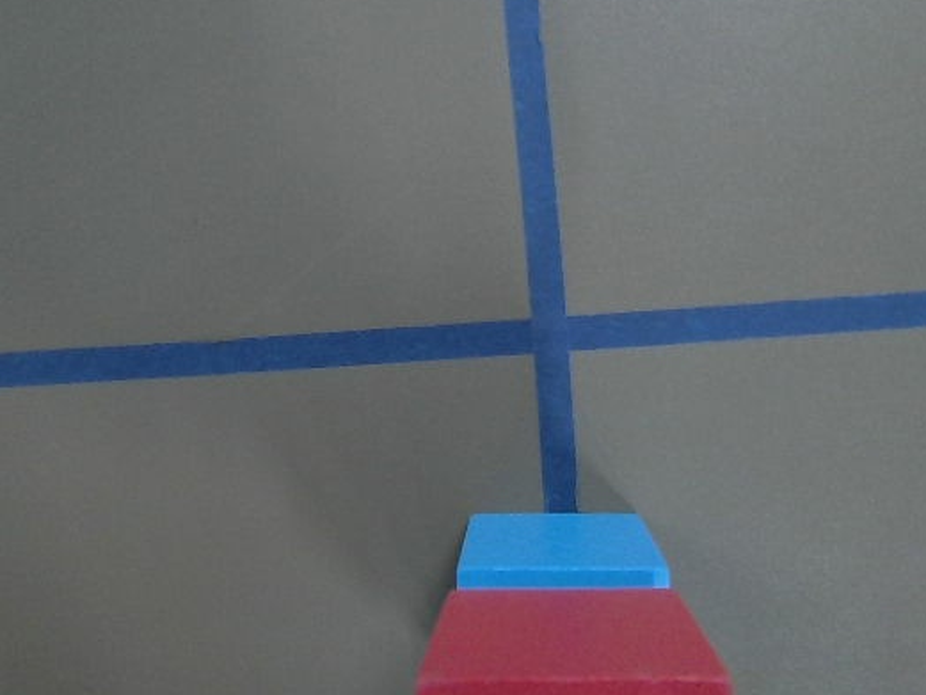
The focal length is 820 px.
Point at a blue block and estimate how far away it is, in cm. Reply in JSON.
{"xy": [512, 550], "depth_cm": 20.0}
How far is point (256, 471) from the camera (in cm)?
23.5
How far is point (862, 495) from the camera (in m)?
0.23
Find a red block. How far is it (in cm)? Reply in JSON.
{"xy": [523, 665], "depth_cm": 14.0}
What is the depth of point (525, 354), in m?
0.23
